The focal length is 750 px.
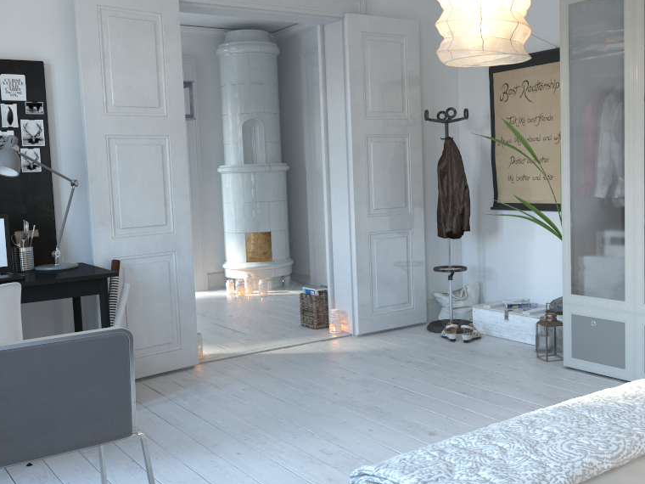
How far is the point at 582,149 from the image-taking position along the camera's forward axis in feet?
22.2

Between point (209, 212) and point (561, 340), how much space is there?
4597 millimetres

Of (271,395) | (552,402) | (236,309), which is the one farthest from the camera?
(236,309)

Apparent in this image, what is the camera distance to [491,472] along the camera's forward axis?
152cm

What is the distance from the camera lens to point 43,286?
369cm

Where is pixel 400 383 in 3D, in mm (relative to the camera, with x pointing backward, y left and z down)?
(-4324, -447, 813)

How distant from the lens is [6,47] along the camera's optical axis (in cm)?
421

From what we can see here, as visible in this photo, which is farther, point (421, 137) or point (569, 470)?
point (421, 137)

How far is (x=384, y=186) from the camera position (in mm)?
5621

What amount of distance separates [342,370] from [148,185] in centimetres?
164

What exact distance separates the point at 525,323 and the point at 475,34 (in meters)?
3.02

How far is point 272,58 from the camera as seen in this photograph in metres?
7.96

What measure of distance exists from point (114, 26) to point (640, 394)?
11.8ft

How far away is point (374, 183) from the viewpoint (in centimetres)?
557

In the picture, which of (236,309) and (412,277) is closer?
(412,277)

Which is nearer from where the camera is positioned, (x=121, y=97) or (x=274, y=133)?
(x=121, y=97)

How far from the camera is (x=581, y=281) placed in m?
6.74

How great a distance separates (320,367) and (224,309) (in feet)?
7.89

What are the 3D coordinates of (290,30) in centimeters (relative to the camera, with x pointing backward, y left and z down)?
(-816, 34, -228)

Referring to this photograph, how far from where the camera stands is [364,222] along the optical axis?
18.2ft

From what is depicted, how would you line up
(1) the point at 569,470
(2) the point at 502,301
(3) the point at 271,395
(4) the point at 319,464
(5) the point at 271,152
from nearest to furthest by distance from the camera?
(1) the point at 569,470 → (4) the point at 319,464 → (3) the point at 271,395 → (2) the point at 502,301 → (5) the point at 271,152

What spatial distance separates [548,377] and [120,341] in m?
2.87

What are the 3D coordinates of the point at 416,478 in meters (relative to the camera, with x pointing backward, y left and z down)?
(-1.51, -0.19, 0.48)
